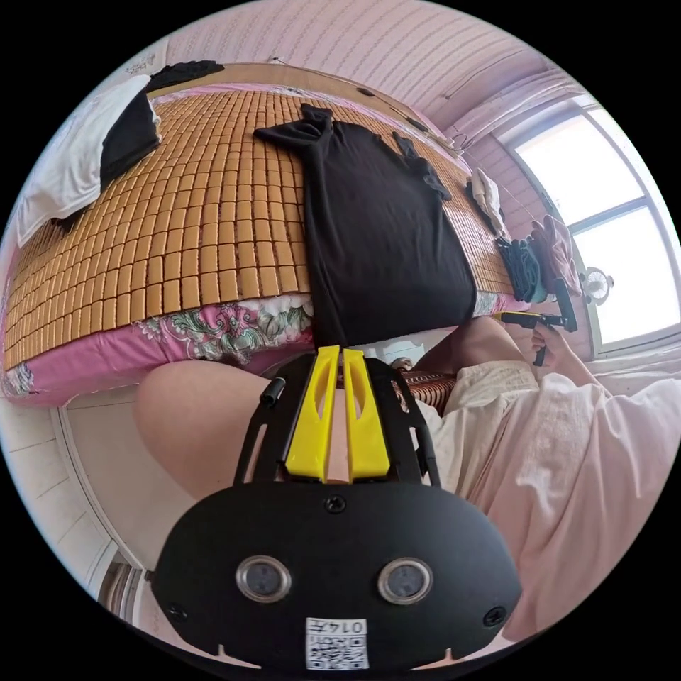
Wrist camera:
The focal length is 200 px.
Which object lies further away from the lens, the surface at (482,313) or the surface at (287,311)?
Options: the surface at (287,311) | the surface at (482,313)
the surface at (482,313)
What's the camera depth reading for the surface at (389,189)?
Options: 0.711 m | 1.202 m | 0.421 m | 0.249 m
0.421 m
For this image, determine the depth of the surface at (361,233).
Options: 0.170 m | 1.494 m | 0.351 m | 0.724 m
0.351 m
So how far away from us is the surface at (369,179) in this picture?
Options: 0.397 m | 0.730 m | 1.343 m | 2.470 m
0.397 m
